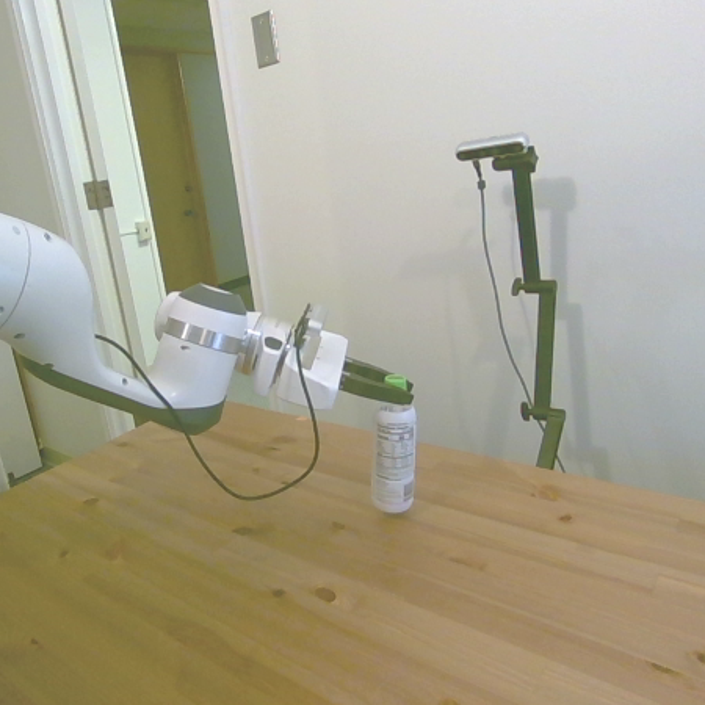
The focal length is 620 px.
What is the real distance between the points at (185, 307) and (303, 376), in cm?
16.1
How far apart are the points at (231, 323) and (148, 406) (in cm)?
13.4
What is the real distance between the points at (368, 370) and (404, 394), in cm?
6.1
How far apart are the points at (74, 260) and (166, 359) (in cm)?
18.6
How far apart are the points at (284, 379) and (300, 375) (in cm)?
2.2
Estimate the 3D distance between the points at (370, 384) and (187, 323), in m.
0.253
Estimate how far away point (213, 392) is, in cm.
73.0
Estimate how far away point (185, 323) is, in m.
0.719
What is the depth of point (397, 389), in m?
0.811
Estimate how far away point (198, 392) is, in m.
0.719
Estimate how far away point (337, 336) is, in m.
0.914
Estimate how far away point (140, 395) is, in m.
0.676
